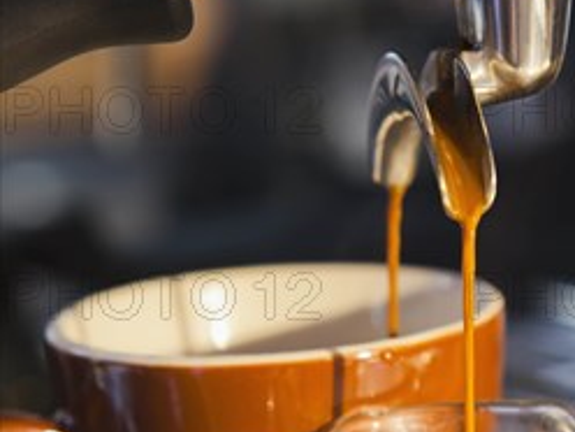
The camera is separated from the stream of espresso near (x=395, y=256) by 54.7 cm.
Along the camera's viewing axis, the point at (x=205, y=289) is 57.3 cm out.
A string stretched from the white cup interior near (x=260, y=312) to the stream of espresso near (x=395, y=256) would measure 3.8 cm.
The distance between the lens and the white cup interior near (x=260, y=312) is 57.3 cm.
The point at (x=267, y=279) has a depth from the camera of 57.4 cm.
